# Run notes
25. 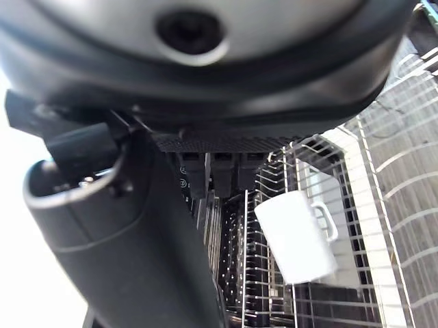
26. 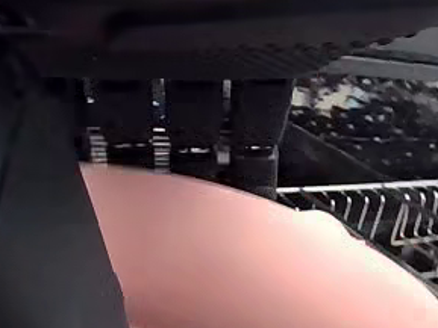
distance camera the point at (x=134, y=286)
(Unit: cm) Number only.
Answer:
9.9
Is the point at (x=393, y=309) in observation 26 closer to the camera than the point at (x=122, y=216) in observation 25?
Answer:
No.
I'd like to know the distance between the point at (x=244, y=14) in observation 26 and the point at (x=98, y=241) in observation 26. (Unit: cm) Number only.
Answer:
4.2
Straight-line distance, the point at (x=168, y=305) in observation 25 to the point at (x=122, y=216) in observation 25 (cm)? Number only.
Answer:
3.6
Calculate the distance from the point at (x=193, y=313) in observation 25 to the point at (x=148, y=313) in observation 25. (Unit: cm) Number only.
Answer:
1.8
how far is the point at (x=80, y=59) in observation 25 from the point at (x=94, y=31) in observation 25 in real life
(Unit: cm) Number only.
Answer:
0.7
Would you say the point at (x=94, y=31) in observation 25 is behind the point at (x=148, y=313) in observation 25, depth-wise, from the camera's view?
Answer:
No.
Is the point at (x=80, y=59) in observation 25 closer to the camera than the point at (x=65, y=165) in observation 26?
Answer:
Yes.
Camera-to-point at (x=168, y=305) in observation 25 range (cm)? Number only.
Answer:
6.5
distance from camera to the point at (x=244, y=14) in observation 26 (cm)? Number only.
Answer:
6.1
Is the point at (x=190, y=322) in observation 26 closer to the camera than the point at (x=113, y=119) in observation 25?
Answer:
No.
